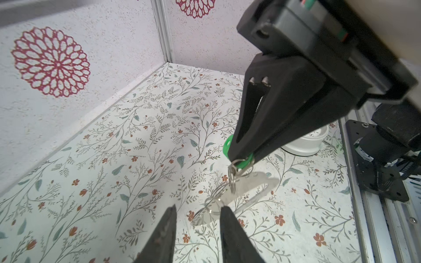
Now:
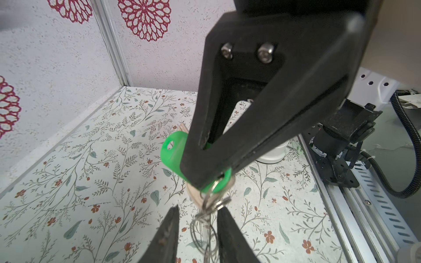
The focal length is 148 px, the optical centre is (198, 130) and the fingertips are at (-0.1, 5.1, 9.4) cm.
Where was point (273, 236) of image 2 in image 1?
[284, 221]
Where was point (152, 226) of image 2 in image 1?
[175, 182]
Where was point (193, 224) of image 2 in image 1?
[208, 190]
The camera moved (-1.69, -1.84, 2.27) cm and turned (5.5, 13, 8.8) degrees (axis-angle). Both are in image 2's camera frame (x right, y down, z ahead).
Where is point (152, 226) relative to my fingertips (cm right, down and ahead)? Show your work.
Same point in image 1: (175, 182)
Lens distortion: small, but non-square pixels can throw off triangulation
Depth by eye ≈ 28.6 cm
Right of the camera ≈ -8.7 cm
Down from the camera ≈ 17.5 cm
From the fingertips = (right, down, depth) - fingertips = (-8.7, 17.5, 28.6) - (-0.1, 5.1, 9.4) = (-8.6, 12.4, 19.2) cm
Is that point where the fingertips would close? no
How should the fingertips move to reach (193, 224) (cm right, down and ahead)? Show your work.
Same point in image 1: (208, 190)
Lens distortion: small
Without the rotation = (208, 190) rotated by (-5.5, -13, -8.8) degrees = (185, 208)
Disparity in y = 208 - 224 = -16 px
Pixels from centre = 208 - 130 = 78 px
Depth = (focal length * move down - pixels from centre * move ahead) / disparity = (148 * (-1.84) - 78 * 2.27) / (-16) = (-272.32 - 177.06) / (-16) = -449.38 / (-16) = 28.1 cm
Right of the camera ≈ -0.9 cm
Down from the camera ≈ 16.9 cm
From the fingertips = (right, down, depth) - fingertips = (-0.9, 16.9, 28.1) - (-0.1, 5.1, 9.4) = (-0.8, 11.8, 18.7) cm
Is that point where the fingertips would close? no
